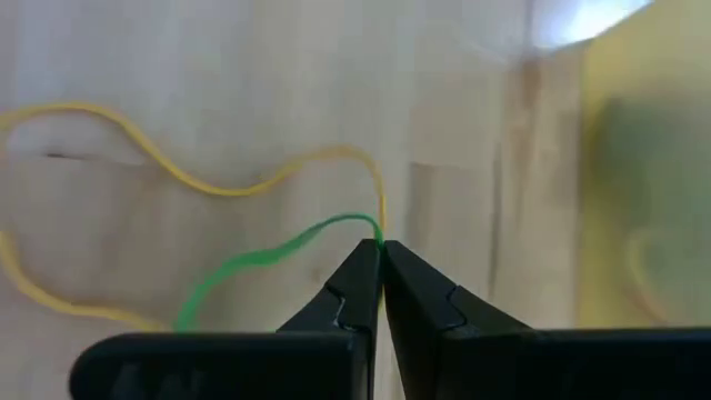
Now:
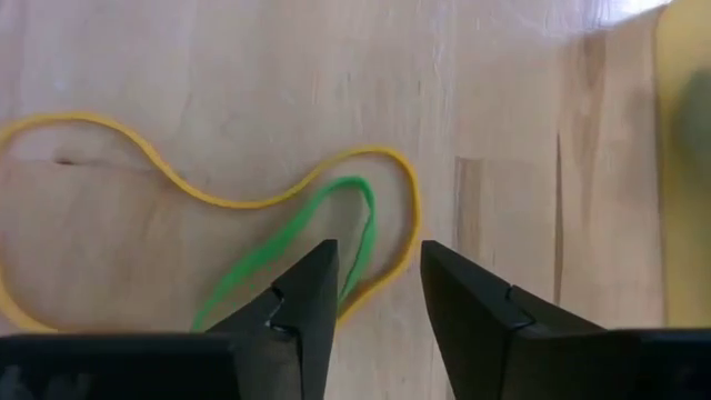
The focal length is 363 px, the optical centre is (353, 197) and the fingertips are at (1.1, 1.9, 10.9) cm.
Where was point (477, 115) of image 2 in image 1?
[429, 126]
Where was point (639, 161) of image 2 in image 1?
[565, 169]
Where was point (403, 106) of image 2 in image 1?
[367, 114]
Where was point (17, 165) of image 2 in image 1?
[15, 156]
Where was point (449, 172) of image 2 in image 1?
[404, 175]
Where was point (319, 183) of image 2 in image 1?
[295, 176]
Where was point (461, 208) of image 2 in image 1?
[414, 207]
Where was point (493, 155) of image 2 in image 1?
[441, 161]
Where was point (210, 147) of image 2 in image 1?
[193, 140]
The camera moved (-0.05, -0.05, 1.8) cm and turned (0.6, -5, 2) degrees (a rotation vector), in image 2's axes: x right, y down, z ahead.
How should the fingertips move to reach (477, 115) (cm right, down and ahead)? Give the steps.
Same point in image 1: (429, 126)
Lens distortion: small
With the camera's turn undone = (429, 126) rotated by (-0.6, 5, -2) degrees = (460, 125)
Parallax in x = 460 - 477 = -17 px
Pixels from centre = 460 - 353 = 107 px
Depth = (focal length * move right - pixels from centre * move ahead) / parallax = (363 * (-0.05) - 107 * 1.8) / (-17) = (-18.15 - 192.6) / (-17) = -210.75 / (-17) = 12.4 cm
Right of the camera = (x - centre x) * depth / focal length = (477 - 353) * 12.4 / 363 = 4.2 cm
Down from the camera = (y - centre y) * depth / focal length = (115 - 197) * 12.4 / 363 = -2.8 cm
From the fingertips = (right, down, depth) - fingertips = (4.2, -2.8, 12.4) - (1.1, 1.9, 10.9) = (3.1, -4.7, 1.5) cm
Between the fingers? no
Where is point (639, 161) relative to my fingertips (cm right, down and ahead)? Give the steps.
Same point in image 1: (565, 169)
Lens distortion: small, but the parallax is too slight for a reliable depth
Estimated depth ~ 14.8 cm
Right of the camera = (x - centre x) * depth / focal length = (639 - 353) * 14.8 / 363 = 11.7 cm
Down from the camera = (y - centre y) * depth / focal length = (161 - 197) * 14.8 / 363 = -1.5 cm
From the fingertips = (right, down, depth) - fingertips = (11.7, -1.5, 14.8) - (1.1, 1.9, 10.9) = (10.6, -3.4, 3.9) cm
Between the fingers? no
